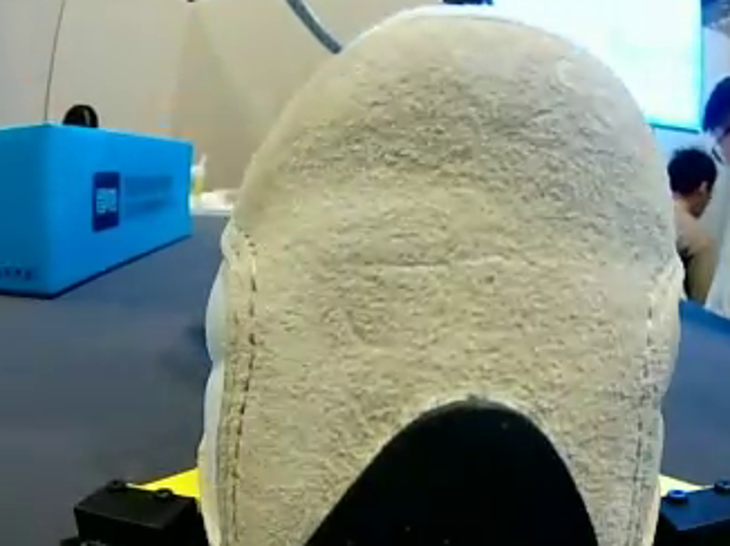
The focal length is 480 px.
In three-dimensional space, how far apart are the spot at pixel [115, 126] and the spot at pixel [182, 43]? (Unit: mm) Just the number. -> 636
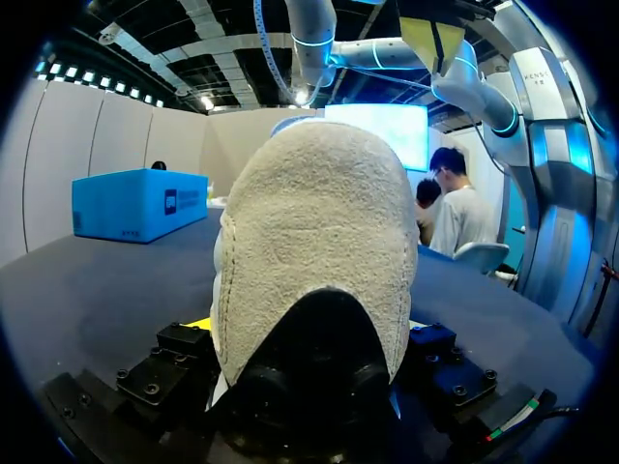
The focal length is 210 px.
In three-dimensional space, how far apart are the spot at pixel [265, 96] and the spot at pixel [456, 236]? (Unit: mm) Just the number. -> 5227
